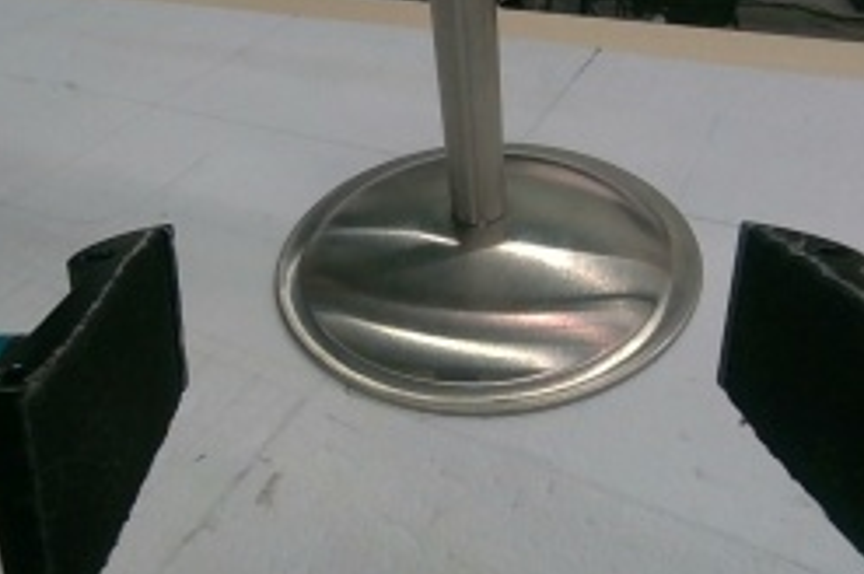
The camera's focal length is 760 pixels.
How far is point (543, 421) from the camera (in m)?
0.209
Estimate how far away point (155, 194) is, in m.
0.336
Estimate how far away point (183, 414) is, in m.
0.230
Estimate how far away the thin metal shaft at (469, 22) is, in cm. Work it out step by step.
True span ≈ 1.7 cm
Edge pixels: (435, 25), (494, 20)
Span in the image = √((494 - 435)² + (25 - 20)²) = 59 px
Depth = focal length · true span / span in the image = 760 · 1.7 / 59 = 21.9 cm
